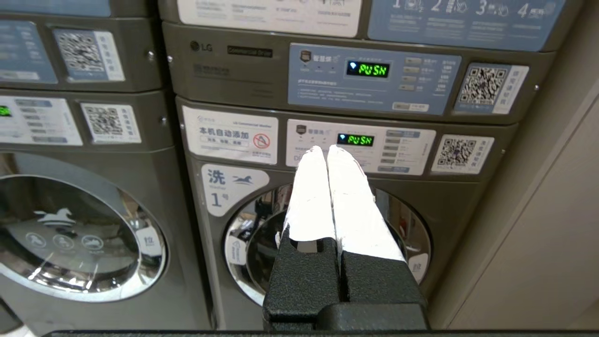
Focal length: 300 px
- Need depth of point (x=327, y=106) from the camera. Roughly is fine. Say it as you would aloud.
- five hundred forty-six millimetres
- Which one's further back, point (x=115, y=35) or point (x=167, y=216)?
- point (x=167, y=216)
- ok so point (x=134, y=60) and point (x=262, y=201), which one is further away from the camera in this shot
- point (x=262, y=201)
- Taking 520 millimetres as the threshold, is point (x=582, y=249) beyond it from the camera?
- yes
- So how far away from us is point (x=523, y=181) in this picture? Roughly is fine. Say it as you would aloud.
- six hundred fifty-six millimetres
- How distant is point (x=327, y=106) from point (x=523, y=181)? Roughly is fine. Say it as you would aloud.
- four hundred seventy millimetres
